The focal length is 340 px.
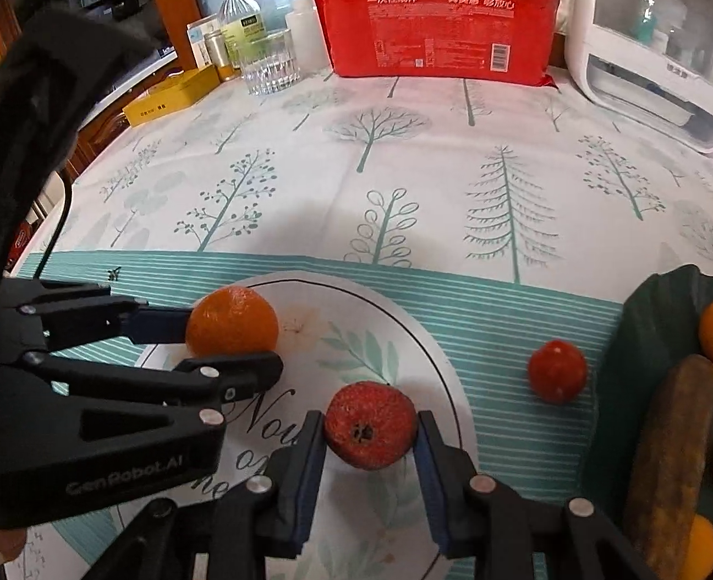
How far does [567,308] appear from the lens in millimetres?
155

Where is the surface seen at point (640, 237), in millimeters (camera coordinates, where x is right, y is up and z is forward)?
(203, 46, 177)

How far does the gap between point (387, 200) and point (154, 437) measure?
0.643ft

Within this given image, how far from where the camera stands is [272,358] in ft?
0.464

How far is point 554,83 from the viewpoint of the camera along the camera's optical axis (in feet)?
1.129

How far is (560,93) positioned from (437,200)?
310 millimetres

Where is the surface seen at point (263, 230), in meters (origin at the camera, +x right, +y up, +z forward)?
(-0.064, 0.042, 0.222)

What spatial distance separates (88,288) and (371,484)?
16.2 cm

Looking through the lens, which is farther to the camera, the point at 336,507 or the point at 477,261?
the point at 477,261

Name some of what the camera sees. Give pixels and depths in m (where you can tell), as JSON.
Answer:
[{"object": "red package", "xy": [439, 31]}, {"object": "tree-print tablecloth", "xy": [423, 174], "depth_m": 0.234}, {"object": "white plate", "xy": [401, 328], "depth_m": 0.164}]

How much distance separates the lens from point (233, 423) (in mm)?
146

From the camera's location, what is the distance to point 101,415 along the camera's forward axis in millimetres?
60

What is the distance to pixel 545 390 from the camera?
4.76 inches

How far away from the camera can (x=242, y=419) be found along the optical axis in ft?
0.482

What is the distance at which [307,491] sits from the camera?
0.247 feet

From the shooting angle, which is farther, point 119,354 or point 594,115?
point 594,115

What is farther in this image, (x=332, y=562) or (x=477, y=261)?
(x=477, y=261)

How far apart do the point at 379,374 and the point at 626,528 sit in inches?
5.13
